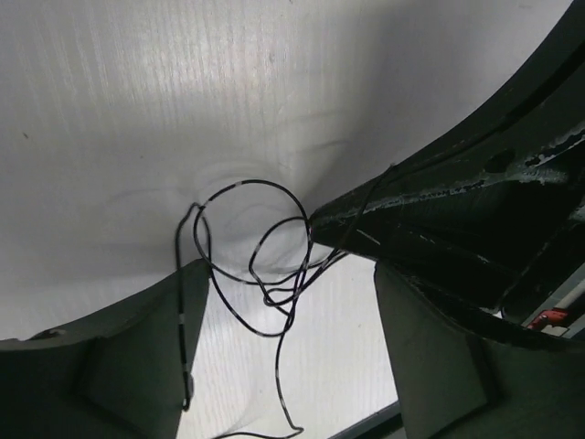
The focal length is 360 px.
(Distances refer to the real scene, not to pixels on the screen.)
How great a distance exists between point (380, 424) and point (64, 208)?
10.80 inches

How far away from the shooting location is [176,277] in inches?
4.64

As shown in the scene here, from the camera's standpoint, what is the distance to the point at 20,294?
12.1 cm

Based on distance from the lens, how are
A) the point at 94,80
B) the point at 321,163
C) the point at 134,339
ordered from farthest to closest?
the point at 321,163, the point at 94,80, the point at 134,339

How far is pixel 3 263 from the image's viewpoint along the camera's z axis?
0.114m

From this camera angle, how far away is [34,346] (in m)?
0.058

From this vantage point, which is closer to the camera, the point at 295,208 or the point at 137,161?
the point at 137,161

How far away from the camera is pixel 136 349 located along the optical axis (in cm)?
8.3

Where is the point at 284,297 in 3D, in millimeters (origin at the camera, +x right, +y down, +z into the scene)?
(-5, 36, 176)

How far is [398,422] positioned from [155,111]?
0.300 m

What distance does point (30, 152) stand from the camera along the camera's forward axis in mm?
105

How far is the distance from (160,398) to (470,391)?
78mm

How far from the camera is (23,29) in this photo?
93 millimetres

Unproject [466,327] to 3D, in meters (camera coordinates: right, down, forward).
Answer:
(0.037, 0.022, 0.077)

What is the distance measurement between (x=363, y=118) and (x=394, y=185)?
1.51 inches

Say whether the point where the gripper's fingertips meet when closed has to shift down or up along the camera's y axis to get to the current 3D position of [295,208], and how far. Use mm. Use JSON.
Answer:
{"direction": "up", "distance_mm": 25}

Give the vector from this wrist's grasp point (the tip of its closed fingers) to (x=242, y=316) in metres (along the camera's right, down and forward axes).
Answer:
(-0.023, 0.026, 0.020)

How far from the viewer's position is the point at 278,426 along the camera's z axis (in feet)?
0.726

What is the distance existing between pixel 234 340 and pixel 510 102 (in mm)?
149

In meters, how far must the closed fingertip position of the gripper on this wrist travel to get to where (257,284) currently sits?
0.025

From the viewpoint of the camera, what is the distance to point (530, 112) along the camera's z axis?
103mm

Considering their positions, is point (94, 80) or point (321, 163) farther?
point (321, 163)

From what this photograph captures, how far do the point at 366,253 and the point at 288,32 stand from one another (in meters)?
0.089

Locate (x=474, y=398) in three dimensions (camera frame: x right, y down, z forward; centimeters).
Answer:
(3.4, 3.3, 6.8)

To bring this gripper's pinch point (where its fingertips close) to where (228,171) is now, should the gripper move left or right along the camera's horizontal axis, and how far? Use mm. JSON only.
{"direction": "left", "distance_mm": 23}

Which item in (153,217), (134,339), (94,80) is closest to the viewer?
(134,339)

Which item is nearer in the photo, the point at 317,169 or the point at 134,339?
the point at 134,339
